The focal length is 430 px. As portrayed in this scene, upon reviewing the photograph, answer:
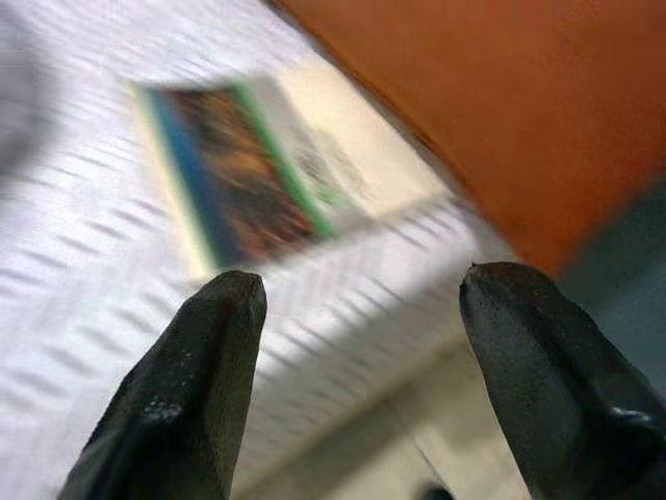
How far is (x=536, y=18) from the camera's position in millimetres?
282

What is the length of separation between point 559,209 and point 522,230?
0.095 feet

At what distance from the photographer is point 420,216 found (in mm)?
338

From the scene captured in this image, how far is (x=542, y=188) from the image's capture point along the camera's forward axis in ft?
0.955

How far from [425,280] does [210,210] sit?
0.566 feet

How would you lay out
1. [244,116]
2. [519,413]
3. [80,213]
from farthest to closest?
1. [244,116]
2. [80,213]
3. [519,413]

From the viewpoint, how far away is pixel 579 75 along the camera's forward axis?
0.884 ft

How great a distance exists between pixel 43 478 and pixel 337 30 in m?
0.410

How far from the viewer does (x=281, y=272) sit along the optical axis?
0.292 metres

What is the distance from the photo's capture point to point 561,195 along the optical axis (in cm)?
28.7

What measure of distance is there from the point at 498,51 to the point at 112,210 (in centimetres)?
29.3

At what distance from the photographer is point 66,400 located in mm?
231

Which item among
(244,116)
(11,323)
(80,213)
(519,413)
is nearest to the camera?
(519,413)

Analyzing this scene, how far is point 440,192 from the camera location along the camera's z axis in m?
0.352

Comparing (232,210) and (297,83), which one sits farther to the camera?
(297,83)

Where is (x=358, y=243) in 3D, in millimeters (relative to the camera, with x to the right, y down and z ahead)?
(17, -3, 315)

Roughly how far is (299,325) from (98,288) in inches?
5.08

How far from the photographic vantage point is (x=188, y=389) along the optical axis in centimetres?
6.0

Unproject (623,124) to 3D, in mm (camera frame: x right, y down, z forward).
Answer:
(184, -78, 265)

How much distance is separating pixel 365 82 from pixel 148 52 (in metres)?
0.208

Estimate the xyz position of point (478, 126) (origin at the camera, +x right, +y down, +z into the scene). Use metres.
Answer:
(0.105, -0.089, 0.310)

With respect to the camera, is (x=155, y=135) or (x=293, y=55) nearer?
(x=155, y=135)

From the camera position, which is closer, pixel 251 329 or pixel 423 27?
pixel 251 329
